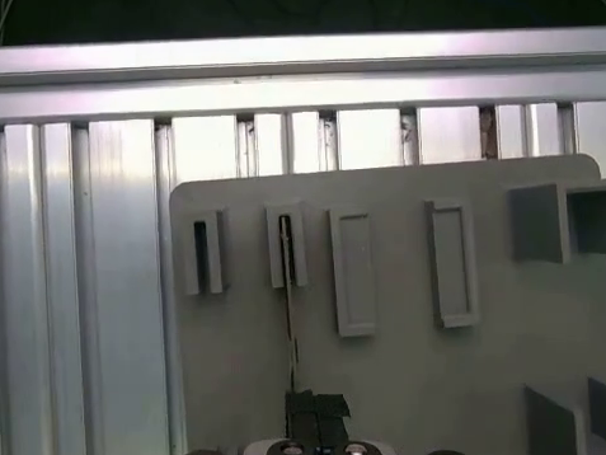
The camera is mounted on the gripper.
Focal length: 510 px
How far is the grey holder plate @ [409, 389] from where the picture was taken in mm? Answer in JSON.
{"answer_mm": 241}
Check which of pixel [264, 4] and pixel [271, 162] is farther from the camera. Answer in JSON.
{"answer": "pixel [264, 4]"}
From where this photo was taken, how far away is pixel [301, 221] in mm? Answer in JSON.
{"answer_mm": 214}
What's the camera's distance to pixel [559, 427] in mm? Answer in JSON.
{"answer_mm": 219}
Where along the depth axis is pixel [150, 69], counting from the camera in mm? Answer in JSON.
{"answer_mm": 237}
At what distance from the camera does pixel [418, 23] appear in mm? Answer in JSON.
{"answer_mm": 1104}
